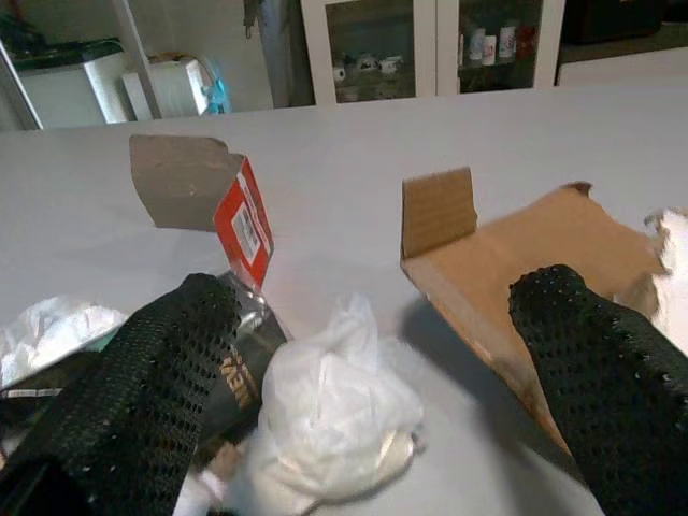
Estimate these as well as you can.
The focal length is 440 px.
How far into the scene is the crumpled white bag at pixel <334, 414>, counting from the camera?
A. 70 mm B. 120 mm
B

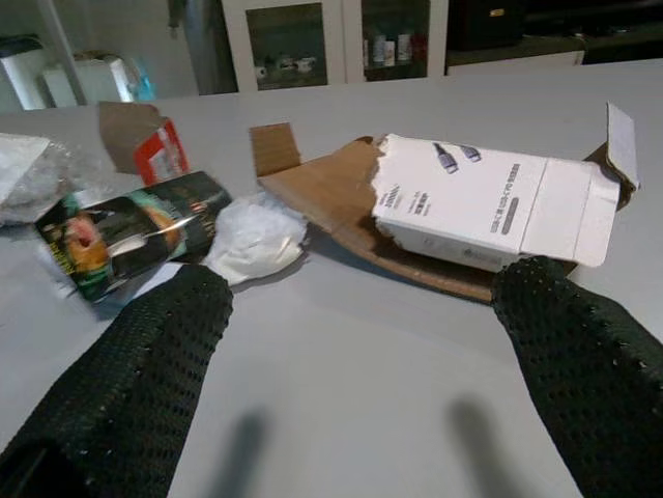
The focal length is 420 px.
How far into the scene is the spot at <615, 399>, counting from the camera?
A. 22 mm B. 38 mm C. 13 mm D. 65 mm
D

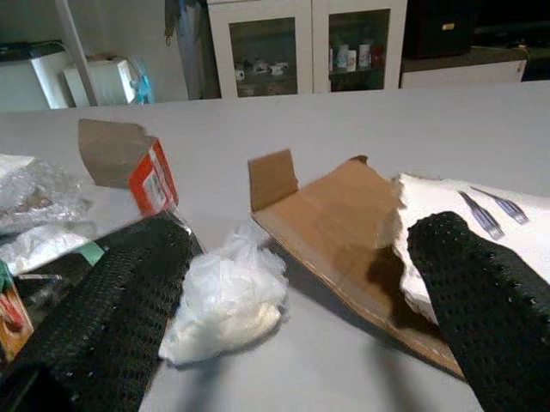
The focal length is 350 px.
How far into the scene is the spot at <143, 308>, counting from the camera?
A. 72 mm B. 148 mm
A

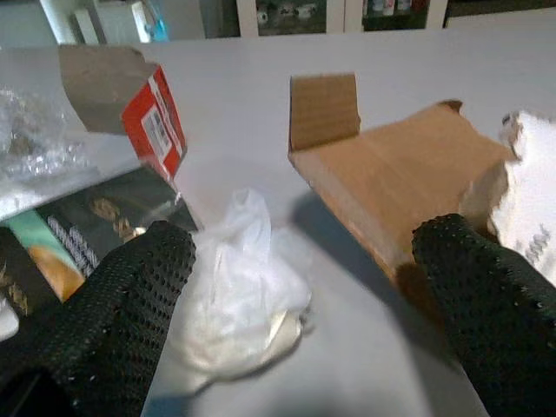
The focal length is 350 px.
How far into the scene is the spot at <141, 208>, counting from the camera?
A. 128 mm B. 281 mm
A

